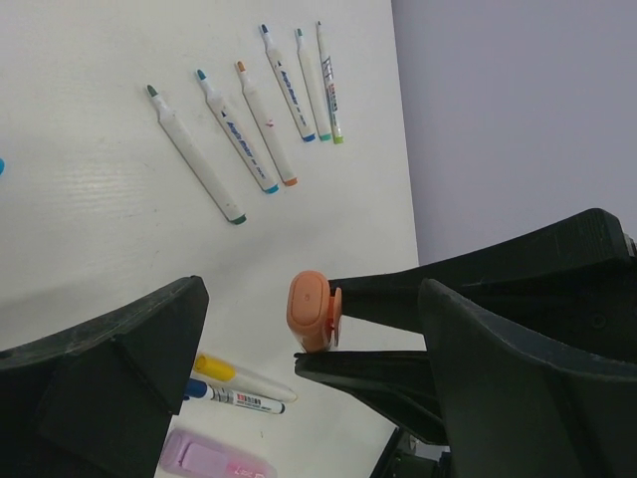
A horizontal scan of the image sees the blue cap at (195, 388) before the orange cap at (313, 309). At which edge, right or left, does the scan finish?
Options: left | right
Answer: right
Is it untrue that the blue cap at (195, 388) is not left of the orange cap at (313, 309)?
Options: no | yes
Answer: yes
